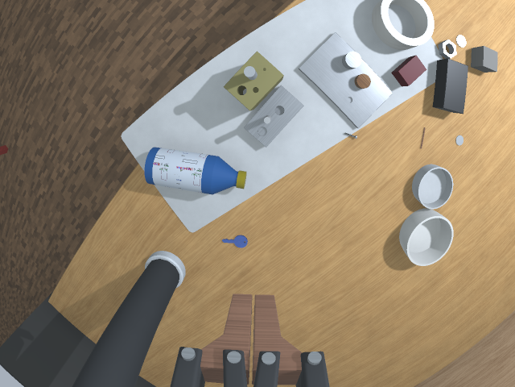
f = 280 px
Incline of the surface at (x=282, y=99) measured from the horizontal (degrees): 0
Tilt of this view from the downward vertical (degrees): 19
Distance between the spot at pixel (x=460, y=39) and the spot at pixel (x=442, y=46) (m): 0.07
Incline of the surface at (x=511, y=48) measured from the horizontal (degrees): 0
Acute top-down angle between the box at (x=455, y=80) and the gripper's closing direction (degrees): 87
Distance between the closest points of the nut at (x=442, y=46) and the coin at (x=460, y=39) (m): 0.02
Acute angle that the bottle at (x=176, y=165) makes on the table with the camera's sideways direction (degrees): 9
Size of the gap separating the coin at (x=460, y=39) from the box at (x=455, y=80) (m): 0.05
